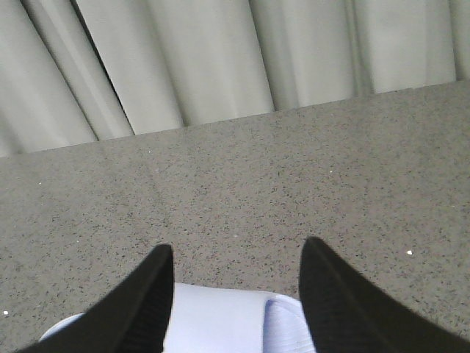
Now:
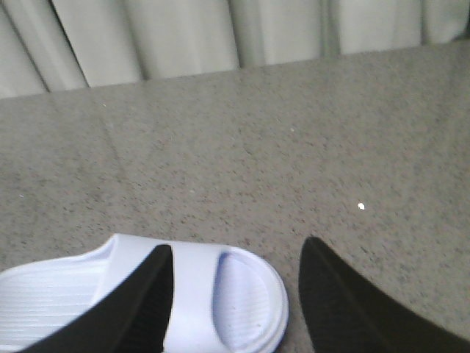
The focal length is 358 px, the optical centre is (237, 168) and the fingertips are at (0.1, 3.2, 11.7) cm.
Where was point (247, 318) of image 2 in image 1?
out of view
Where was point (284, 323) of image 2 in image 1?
out of view
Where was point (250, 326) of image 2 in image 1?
out of view
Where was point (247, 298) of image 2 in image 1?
[296, 347]
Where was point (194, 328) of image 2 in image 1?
out of view
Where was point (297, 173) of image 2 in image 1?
[339, 216]
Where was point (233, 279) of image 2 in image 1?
[282, 327]
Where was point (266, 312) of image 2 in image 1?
out of view
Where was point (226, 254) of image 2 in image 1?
[272, 301]
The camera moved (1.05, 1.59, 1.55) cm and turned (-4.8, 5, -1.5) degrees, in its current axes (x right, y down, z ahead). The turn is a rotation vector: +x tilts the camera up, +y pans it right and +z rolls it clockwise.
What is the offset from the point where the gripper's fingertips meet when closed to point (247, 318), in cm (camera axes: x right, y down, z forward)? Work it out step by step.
In image 1: out of view, so can't triangulate
Depth ≈ 24.4 cm
Right of the camera = (x - centre x) · depth / focal length = (247 - 237) · 24.4 / 358 = 0.7 cm
Down from the camera = (y - centre y) · depth / focal length = (318 - 168) · 24.4 / 358 = 10.2 cm
Offset = (right, down, depth) - fingertips = (0.7, 10.2, 24.4) - (0.1, 3.2, 11.7) = (0.6, 7.0, 12.7) cm
Would the fingertips close on that exact spot? no
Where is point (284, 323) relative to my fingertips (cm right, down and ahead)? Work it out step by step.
In image 1: out of view, so can't triangulate
Depth ≈ 23.4 cm
Right of the camera = (x - centre x) · depth / focal length = (284 - 237) · 23.4 / 358 = 3.1 cm
Down from the camera = (y - centre y) · depth / focal length = (323 - 168) · 23.4 / 358 = 10.1 cm
Offset = (right, down, depth) - fingertips = (3.1, 10.1, 23.4) - (0.1, 3.2, 11.7) = (3.0, 6.9, 11.7) cm
Would the fingertips close on that exact spot? no
